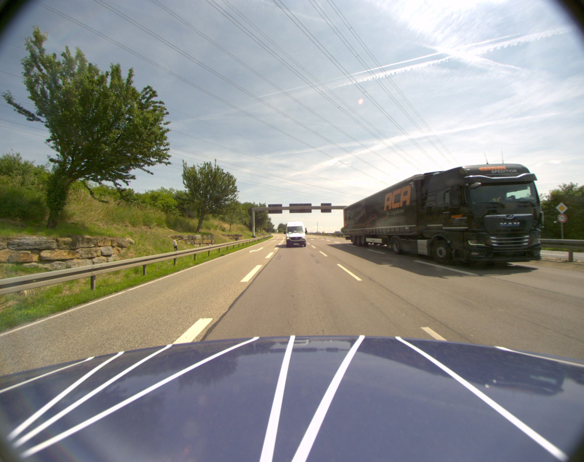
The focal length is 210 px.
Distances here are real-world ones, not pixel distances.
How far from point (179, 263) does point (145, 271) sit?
258 centimetres

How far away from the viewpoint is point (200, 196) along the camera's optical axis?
18601mm

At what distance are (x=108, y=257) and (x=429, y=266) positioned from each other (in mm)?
13493

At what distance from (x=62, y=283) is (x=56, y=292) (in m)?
1.59

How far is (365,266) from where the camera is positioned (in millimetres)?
9103

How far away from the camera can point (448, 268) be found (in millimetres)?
7936

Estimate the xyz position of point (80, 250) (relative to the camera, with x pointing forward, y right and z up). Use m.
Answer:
(7.52, -7.78, -0.62)

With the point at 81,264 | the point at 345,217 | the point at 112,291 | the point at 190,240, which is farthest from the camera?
the point at 345,217

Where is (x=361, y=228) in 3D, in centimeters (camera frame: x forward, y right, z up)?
(1731, 576, 40)

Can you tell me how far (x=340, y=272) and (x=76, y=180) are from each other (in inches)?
417

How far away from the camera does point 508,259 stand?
6728mm

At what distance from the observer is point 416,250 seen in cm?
986

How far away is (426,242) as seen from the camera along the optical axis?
33.6 ft

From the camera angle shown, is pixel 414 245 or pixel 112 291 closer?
pixel 112 291

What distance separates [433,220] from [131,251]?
14.5 metres

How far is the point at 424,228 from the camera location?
9.14m

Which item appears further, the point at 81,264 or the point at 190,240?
the point at 190,240

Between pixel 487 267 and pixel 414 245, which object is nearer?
pixel 487 267

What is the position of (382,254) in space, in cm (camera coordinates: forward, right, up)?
(1293, 560, -134)

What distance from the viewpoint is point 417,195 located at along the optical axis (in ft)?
31.2

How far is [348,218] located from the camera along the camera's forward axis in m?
21.5

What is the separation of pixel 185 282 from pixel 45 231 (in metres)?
6.34

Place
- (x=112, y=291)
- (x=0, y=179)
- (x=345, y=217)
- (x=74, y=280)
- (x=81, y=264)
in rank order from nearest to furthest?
1. (x=74, y=280)
2. (x=112, y=291)
3. (x=81, y=264)
4. (x=0, y=179)
5. (x=345, y=217)
